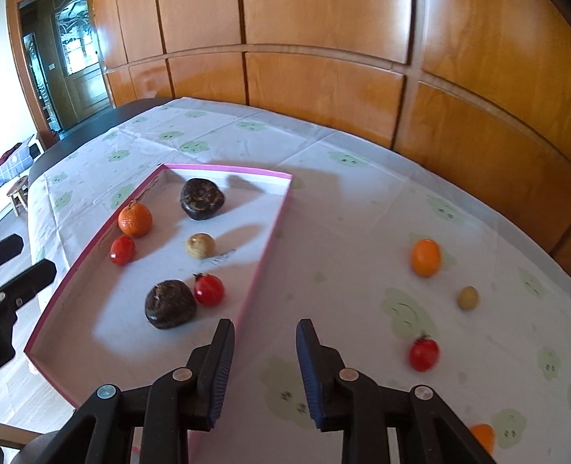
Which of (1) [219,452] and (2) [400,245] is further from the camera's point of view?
(2) [400,245]

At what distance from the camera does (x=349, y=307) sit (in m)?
0.216

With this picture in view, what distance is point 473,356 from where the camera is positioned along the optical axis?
0.176 meters

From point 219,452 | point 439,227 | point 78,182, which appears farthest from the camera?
point 78,182

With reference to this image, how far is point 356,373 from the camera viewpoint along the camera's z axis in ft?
0.246

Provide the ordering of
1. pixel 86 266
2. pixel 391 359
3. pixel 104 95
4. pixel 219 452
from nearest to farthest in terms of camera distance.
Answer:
1. pixel 219 452
2. pixel 391 359
3. pixel 86 266
4. pixel 104 95

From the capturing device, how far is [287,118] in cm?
50.6

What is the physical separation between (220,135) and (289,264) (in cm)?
32.0

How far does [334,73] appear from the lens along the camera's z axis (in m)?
0.417

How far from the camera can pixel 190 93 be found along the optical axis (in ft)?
2.310

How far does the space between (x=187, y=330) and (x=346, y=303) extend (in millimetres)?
141

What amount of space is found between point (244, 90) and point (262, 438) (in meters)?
0.681

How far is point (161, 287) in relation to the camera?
187mm

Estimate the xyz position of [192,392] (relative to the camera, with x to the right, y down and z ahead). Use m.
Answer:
(-0.029, 0.051, 0.066)

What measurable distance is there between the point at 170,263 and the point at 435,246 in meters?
0.274

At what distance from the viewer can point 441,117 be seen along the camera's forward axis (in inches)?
13.36

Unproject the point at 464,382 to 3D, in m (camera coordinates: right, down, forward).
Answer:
(0.171, 0.130, 0.160)

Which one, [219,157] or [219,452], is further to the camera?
[219,157]

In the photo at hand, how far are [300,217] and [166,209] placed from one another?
0.166 metres

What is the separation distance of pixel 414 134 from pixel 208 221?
1.245 ft

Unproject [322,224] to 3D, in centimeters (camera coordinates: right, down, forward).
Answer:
(4.1, -0.9, 28.5)

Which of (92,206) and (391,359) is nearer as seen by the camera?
(391,359)

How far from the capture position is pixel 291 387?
16.5 centimetres
